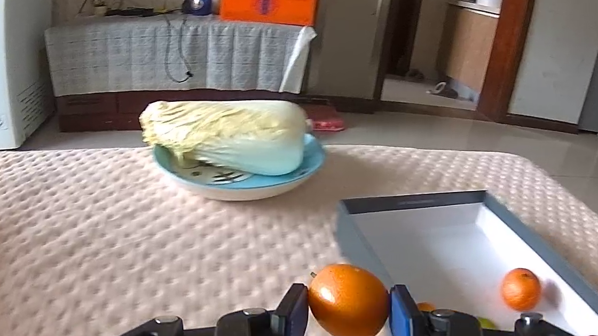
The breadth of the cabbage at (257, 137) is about 7.2 cm.
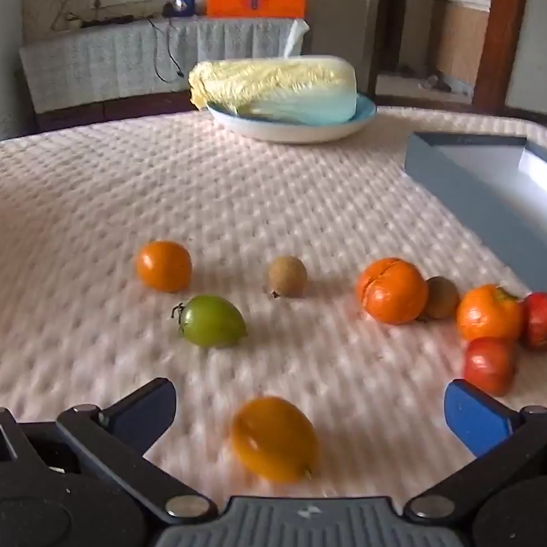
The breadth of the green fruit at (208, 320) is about 2.9 cm.
